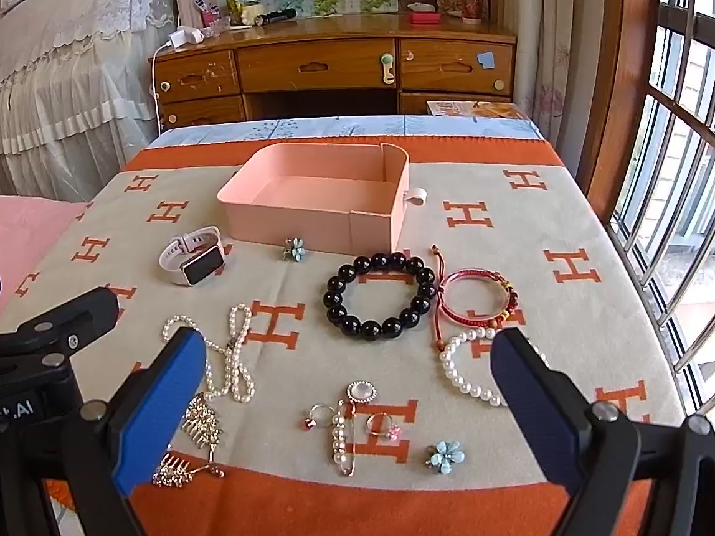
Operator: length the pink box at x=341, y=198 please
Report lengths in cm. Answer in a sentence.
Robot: The object referred to as the pink box at x=341, y=198 is roughly 20.7 centimeters long.
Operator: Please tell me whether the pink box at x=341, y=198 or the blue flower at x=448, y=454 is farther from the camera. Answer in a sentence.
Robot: Looking at the pink box at x=341, y=198 and the blue flower at x=448, y=454, the one further back is the pink box.
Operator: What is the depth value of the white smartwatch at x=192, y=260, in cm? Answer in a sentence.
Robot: The camera sees the white smartwatch at x=192, y=260 at a depth of 32.2 centimeters.
